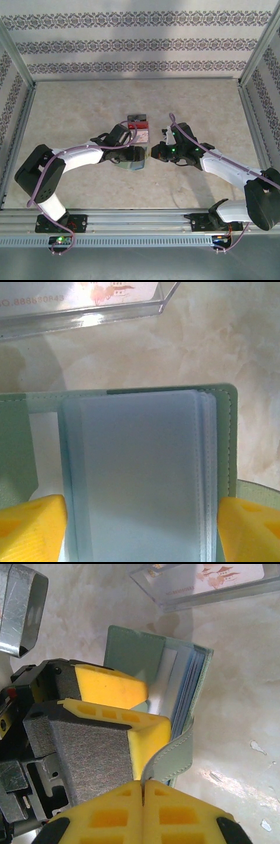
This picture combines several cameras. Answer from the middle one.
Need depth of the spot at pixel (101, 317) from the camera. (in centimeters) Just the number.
11.9
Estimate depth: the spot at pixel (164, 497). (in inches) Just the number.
4.0
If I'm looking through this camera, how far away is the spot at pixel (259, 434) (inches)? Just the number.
7.8
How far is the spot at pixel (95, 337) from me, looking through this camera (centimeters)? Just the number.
12.0
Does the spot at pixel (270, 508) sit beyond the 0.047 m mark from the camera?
yes
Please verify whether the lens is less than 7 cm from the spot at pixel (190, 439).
no
